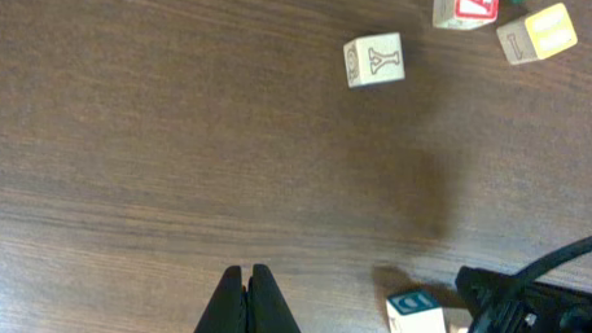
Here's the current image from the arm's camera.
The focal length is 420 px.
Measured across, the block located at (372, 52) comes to 3.6 cm.
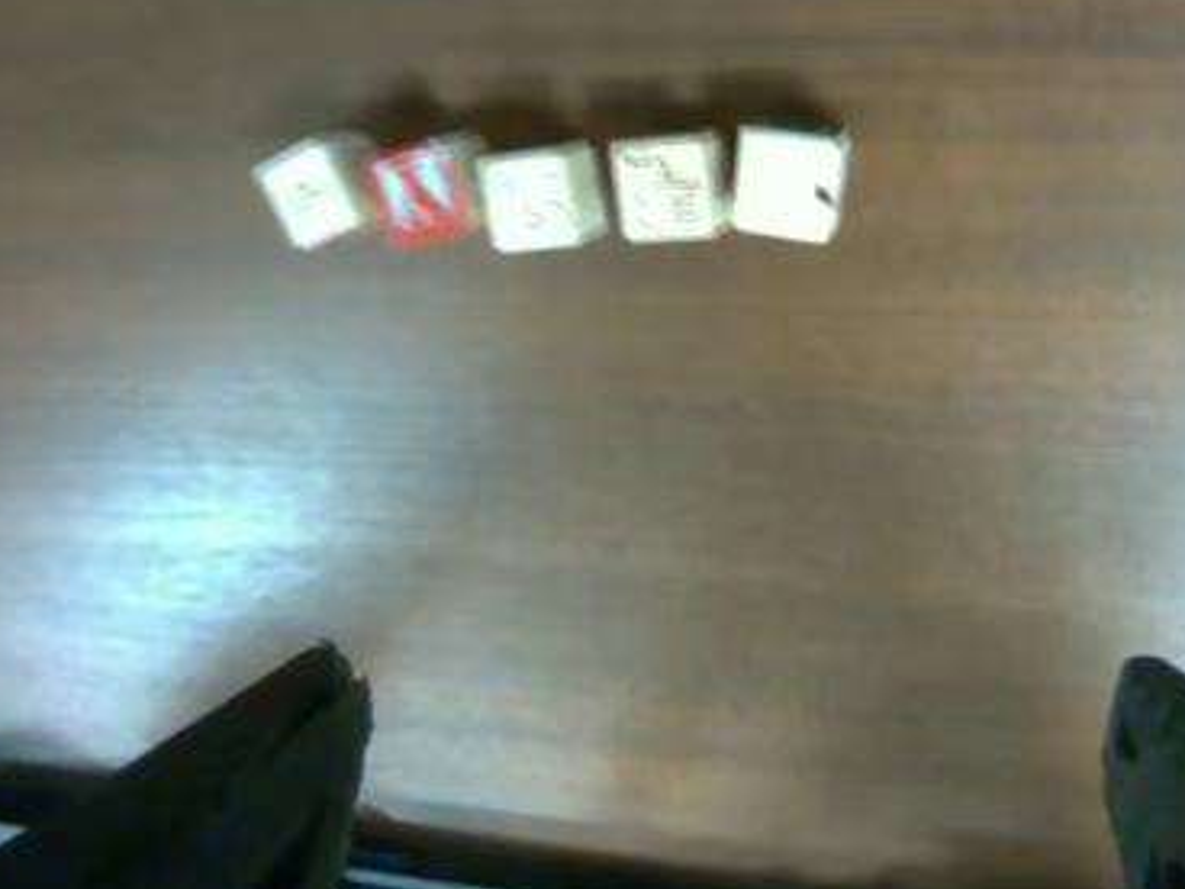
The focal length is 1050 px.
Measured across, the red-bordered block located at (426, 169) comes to 3.3 cm.
